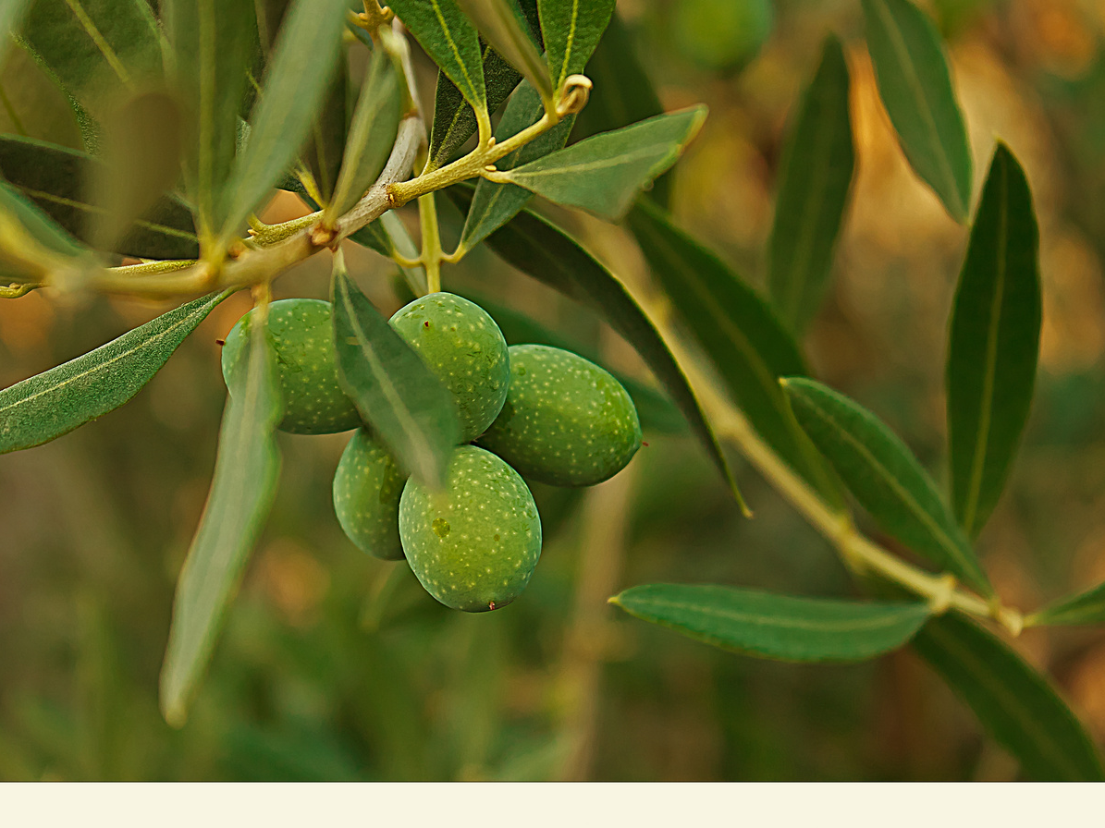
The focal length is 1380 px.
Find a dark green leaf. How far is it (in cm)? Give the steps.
Location: (225, 525)
Opposite edges: (171, 725), (265, 336)
Apparent span = sqrt((265 - 171)^2 + (725 - 336)^2) = 400 px
Real span ≈ 4.1 cm
Distance = focal length * real span / apparent span = 1380 * 4.1 / 400 = 14.1 cm
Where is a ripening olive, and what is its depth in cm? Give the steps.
Location: (563, 419)
Opposite edges: (510, 388), (630, 457)
Apparent span = sqrt((630 - 510)^2 + (457 - 388)^2) = 138 px
Real span ≈ 2.0 cm
Distance = focal length * real span / apparent span = 1380 * 2.0 / 138 = 20.0 cm
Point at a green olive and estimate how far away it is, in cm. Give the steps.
Location: (472, 532)
Opposite edges: (468, 447), (475, 612)
Apparent span = sqrt((475 - 468)^2 + (612 - 447)^2) = 165 px
Real span ≈ 2.2 cm
Distance = focal length * real span / apparent span = 1380 * 2.2 / 165 = 18.4 cm
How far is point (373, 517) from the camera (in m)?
0.193
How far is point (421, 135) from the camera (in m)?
0.194
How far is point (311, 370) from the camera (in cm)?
18.5
